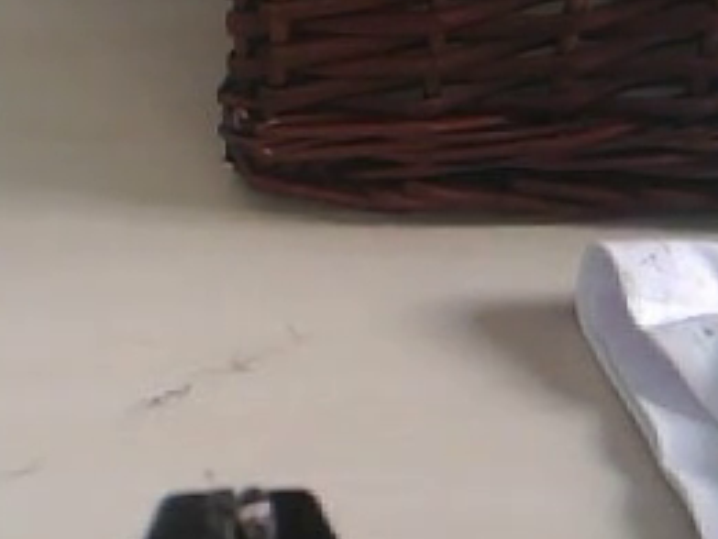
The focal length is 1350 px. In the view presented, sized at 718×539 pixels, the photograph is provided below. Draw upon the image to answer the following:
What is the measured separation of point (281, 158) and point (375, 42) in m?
0.051

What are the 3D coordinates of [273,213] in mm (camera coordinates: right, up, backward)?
(-29, 19, -453)

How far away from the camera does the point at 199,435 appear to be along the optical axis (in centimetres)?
36.5

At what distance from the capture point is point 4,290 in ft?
1.348

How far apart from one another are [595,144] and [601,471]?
12.3 cm

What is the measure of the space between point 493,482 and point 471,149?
128 mm

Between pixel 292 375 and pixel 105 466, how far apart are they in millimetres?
62

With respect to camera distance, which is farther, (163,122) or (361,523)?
(163,122)

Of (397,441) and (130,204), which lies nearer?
(397,441)

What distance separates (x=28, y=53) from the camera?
0.532 meters

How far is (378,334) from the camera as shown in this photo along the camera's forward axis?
0.405 meters

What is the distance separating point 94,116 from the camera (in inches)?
19.55

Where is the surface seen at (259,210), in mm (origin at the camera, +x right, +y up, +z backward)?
(-33, 20, -454)

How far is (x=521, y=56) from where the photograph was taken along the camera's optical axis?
424 mm

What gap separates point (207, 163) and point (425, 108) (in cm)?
8.5

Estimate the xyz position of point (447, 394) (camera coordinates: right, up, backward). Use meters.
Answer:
(0.024, -0.035, -0.384)

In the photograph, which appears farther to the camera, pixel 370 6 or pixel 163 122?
pixel 163 122

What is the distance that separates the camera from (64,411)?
0.370 m

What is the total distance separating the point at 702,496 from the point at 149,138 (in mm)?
235

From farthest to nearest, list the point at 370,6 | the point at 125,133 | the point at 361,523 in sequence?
the point at 125,133 → the point at 370,6 → the point at 361,523

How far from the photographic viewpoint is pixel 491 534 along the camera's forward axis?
0.341 metres

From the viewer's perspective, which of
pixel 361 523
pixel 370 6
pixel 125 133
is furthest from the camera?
pixel 125 133

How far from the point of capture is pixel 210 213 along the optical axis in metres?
0.451
